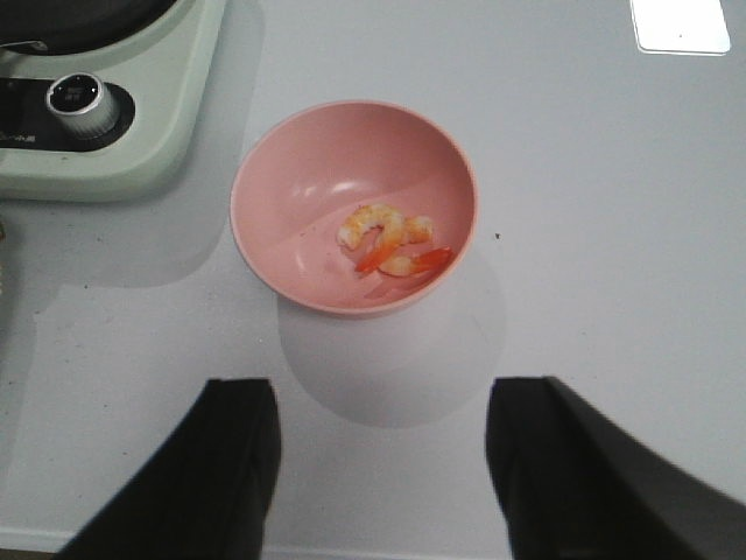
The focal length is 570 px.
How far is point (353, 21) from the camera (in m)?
0.450
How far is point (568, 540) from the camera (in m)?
0.076
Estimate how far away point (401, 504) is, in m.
0.300
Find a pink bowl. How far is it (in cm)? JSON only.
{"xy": [343, 156], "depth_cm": 35.9}
